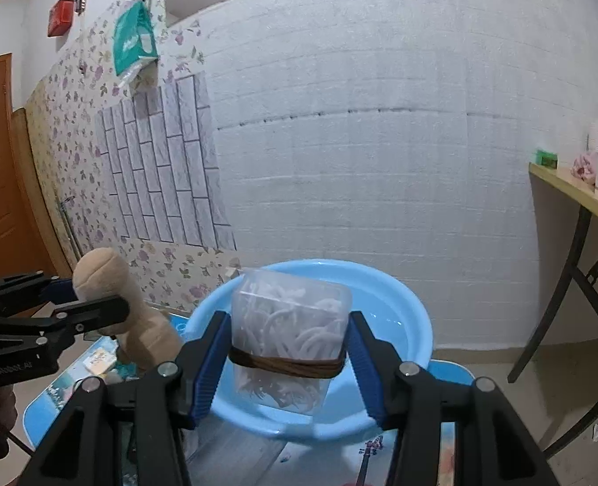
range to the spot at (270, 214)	79 centimeters
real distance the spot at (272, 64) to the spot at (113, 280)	66 centimeters
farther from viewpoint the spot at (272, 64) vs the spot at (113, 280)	the spot at (272, 64)
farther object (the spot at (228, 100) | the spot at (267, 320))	the spot at (228, 100)
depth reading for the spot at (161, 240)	99 centimeters
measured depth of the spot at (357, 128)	61 centimeters
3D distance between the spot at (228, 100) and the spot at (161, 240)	62 centimeters
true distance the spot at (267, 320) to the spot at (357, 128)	60 centimeters
